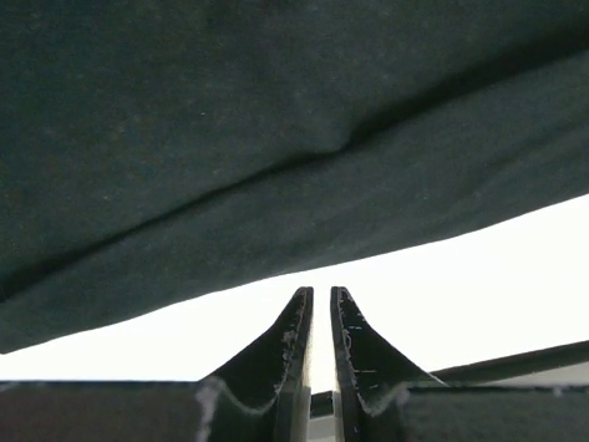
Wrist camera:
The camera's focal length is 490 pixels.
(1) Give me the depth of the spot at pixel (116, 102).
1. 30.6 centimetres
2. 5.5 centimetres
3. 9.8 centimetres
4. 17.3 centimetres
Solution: 4.
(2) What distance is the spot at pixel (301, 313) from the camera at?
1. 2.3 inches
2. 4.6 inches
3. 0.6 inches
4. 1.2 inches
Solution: 2.
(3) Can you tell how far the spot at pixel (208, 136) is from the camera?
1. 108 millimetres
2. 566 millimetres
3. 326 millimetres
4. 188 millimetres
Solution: 4.
